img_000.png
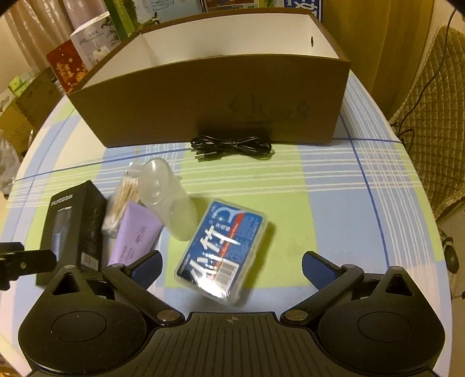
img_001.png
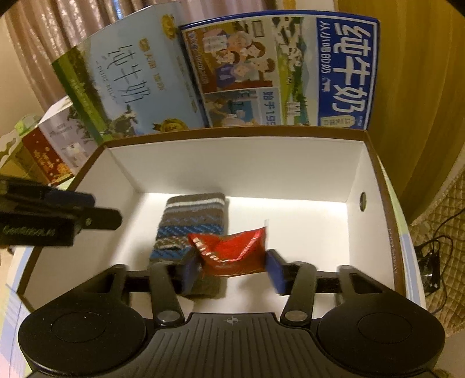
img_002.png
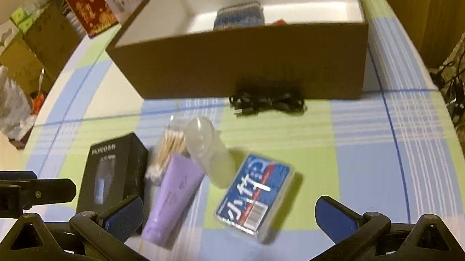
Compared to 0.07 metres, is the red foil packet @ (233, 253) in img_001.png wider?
No
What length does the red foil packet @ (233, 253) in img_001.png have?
I'd guess 0.040 metres.
